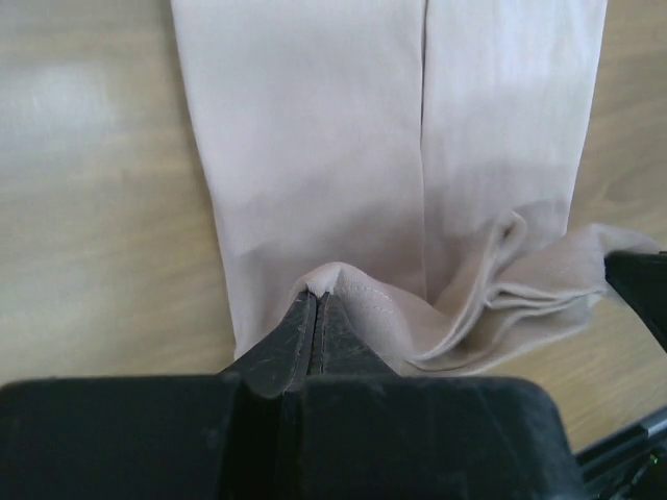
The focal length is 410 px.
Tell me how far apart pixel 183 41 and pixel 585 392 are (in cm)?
39.2

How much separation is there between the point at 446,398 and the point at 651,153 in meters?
0.333

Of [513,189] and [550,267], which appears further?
[513,189]

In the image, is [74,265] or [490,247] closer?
[74,265]

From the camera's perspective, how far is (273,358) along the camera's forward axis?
0.282 feet

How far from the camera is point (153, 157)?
16.8 centimetres

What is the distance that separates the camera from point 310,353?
0.090 m

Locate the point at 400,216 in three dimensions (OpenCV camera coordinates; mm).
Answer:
(34, -21, 218)

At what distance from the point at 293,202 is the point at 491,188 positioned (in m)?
0.118

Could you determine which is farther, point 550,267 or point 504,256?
point 504,256

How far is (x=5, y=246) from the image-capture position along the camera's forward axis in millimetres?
159

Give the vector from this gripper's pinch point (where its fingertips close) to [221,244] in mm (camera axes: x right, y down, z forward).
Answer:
(-47, -22, 39)

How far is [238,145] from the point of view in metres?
0.176

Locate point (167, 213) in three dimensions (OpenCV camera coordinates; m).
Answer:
(-0.074, -0.019, 0.177)

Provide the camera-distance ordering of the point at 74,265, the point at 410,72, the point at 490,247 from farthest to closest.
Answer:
1. the point at 490,247
2. the point at 410,72
3. the point at 74,265

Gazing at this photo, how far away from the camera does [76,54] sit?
0.147m

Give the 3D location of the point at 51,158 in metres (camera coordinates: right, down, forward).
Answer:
(-0.110, -0.037, 0.155)

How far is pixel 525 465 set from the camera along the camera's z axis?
1.15 inches

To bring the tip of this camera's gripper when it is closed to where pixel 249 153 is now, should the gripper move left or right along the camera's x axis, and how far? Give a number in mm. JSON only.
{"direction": "left", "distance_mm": 32}

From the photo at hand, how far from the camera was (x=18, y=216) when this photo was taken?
157 millimetres

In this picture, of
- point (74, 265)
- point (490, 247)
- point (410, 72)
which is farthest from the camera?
point (490, 247)

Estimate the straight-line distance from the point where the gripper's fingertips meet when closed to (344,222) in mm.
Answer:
67

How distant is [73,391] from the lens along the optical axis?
33 millimetres

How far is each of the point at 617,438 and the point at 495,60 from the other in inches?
15.47

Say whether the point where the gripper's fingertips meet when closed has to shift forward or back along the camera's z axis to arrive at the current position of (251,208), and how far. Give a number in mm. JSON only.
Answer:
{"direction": "forward", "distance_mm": 37}

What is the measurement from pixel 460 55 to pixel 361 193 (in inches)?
3.32

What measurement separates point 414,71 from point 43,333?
206 millimetres
